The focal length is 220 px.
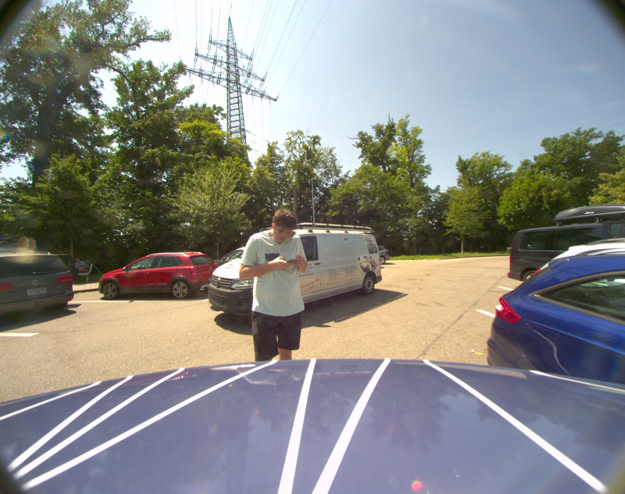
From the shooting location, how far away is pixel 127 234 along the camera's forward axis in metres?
21.8

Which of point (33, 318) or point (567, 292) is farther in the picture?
point (33, 318)

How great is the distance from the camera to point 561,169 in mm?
45369

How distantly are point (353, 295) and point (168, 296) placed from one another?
5884 mm

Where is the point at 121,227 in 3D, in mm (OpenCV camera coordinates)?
(-16469, -1870, 18786)

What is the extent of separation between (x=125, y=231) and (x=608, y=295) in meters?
24.5

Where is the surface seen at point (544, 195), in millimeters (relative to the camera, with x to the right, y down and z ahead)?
(24835, -5820, 23582)

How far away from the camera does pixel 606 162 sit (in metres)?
43.5

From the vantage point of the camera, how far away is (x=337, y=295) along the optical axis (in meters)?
5.65

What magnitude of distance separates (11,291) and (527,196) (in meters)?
37.6

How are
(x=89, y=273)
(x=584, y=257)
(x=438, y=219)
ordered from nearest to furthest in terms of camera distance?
1. (x=584, y=257)
2. (x=89, y=273)
3. (x=438, y=219)

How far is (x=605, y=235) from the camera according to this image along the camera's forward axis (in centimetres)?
439

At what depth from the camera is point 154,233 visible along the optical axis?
1959 centimetres

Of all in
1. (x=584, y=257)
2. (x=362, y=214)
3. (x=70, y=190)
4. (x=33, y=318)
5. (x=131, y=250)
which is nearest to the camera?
(x=584, y=257)

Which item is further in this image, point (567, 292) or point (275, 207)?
point (275, 207)

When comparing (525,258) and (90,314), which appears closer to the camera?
(90,314)

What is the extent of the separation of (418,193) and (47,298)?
37.4 m

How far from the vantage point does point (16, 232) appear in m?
15.4

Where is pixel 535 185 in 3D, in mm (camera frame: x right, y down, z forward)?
(24392, -7020, 24116)

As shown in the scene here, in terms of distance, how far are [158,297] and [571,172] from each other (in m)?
71.6

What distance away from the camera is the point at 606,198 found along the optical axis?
48.5ft

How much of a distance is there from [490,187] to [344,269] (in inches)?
1841

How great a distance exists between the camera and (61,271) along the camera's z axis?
227 inches
